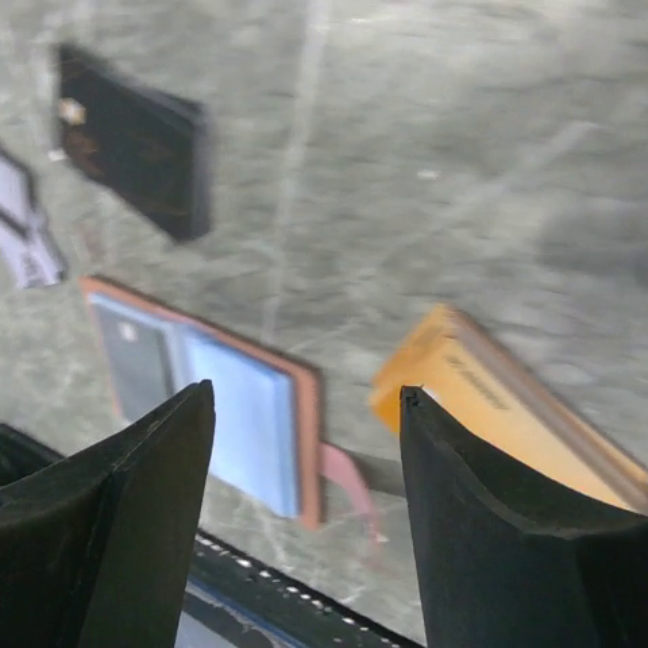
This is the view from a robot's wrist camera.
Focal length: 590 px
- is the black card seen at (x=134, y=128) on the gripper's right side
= No.
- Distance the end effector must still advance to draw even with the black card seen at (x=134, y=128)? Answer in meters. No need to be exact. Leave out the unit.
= 0.13
